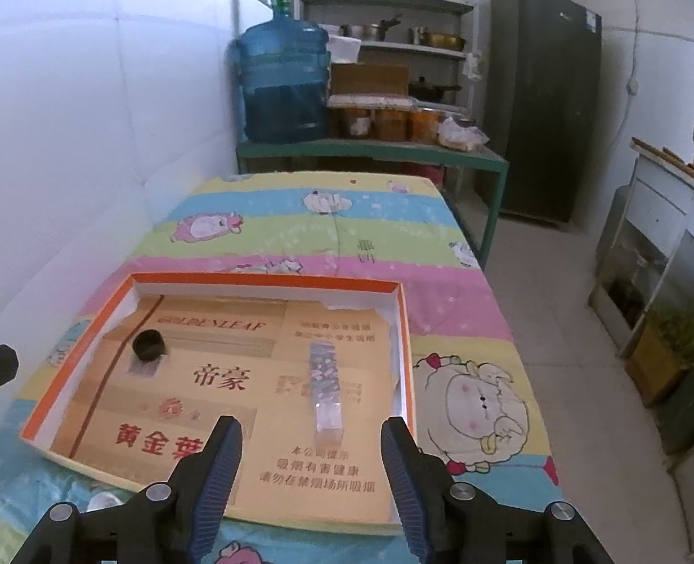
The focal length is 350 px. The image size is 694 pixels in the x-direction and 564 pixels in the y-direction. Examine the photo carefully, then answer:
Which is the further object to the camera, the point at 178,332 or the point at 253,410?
the point at 178,332

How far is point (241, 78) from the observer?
87.6 centimetres

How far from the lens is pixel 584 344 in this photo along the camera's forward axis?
3.552ft

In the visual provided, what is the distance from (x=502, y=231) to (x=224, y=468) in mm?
1954

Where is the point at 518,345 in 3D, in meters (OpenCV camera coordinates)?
(0.588, 0.196, 1.066)

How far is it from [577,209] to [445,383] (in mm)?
2295

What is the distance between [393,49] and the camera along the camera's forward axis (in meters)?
1.698

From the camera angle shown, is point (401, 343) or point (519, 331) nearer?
point (401, 343)

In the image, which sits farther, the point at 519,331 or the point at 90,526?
the point at 519,331

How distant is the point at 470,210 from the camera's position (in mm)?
1967

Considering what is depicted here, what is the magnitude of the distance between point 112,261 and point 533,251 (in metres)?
1.790

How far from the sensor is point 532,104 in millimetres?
1542

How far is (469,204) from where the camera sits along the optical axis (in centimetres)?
204.7

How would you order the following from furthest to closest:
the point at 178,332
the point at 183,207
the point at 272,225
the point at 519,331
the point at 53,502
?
the point at 519,331
the point at 183,207
the point at 272,225
the point at 178,332
the point at 53,502

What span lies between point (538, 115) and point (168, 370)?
207.7 centimetres

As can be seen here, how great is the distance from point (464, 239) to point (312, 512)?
0.428 m

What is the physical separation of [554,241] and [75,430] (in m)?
2.167

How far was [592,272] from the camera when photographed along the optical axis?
1524 millimetres

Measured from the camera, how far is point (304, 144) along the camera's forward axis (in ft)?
3.094

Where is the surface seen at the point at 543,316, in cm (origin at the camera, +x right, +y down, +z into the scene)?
(77.7, 10.7, 120.6)

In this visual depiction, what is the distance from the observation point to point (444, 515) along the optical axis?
67 mm

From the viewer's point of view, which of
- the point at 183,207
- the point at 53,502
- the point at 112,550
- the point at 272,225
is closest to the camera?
the point at 112,550

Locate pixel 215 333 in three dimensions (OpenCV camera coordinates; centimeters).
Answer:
(-12.3, 4.6, 30.6)
